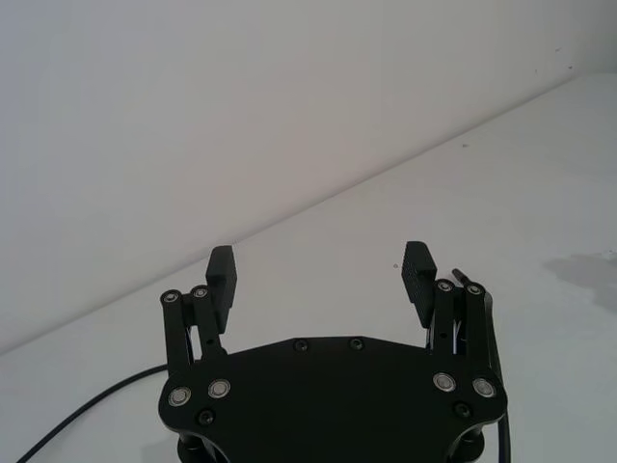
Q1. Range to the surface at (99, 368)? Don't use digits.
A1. thirty-six centimetres

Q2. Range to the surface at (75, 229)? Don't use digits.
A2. thirty-nine centimetres

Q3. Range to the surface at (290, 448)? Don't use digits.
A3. nine centimetres

